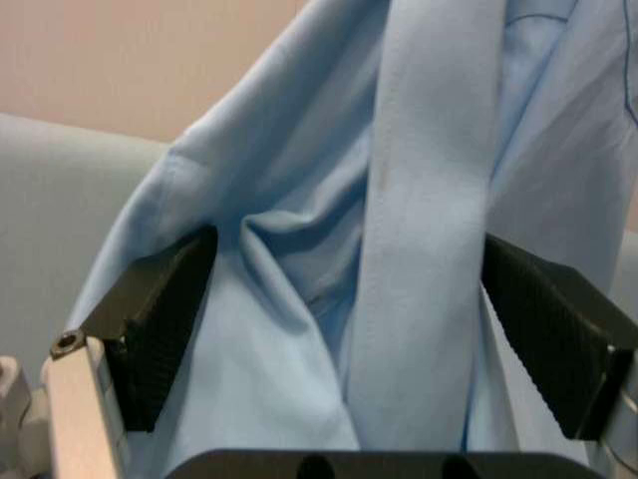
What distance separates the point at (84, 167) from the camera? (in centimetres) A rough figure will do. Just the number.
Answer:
44
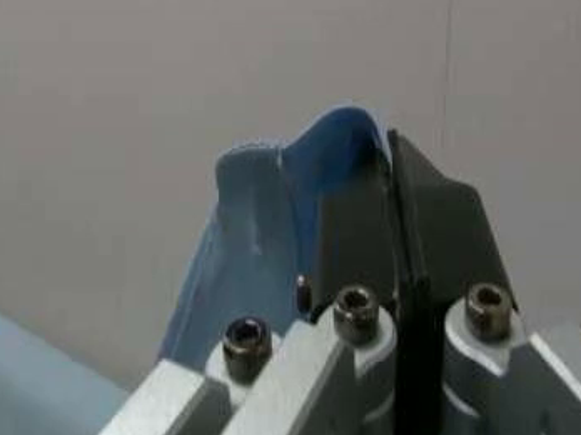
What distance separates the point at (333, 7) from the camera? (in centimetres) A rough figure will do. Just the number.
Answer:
62
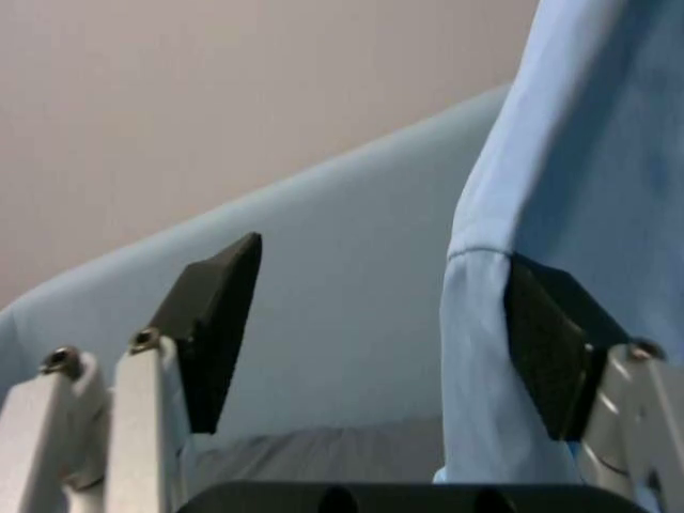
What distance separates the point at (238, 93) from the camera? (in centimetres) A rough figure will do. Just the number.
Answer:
73
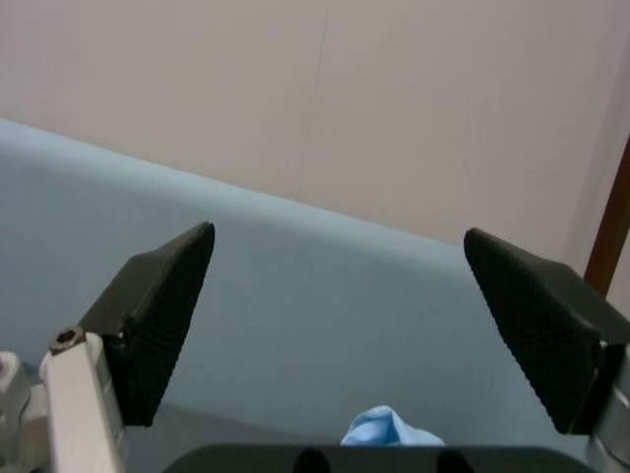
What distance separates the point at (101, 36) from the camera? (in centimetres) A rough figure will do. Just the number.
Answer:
68
